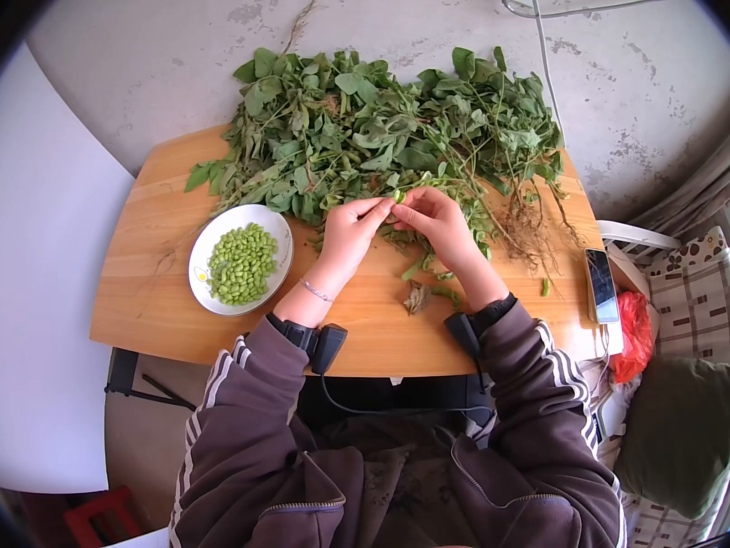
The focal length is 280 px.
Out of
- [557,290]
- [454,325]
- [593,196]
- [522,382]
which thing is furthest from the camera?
[593,196]

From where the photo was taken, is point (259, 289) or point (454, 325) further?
point (259, 289)

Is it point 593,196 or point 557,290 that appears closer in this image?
point 557,290

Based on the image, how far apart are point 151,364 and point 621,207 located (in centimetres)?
232.8

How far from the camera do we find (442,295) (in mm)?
419

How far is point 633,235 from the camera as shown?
1.897ft

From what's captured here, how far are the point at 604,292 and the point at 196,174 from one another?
0.898 metres

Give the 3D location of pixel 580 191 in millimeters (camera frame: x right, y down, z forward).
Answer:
(512, -205, 504)

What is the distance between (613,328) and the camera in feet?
1.192

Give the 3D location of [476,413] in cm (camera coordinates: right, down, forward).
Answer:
(22.2, 27.7, 47.7)

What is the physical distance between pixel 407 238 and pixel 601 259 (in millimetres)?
399

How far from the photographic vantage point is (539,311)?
0.410m

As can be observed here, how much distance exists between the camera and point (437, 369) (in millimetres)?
394

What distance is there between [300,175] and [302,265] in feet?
0.534

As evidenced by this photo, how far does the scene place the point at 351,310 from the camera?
43.7cm

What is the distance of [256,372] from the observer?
323mm

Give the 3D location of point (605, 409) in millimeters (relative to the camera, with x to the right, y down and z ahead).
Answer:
(752, 414, 554)

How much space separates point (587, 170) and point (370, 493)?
1.065 meters

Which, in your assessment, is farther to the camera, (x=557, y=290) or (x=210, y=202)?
(x=210, y=202)

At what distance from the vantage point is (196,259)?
0.438 metres

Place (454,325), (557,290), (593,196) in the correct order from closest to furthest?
(454,325), (557,290), (593,196)

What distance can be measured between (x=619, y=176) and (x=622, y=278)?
15.19 inches

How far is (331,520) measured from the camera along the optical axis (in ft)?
0.486
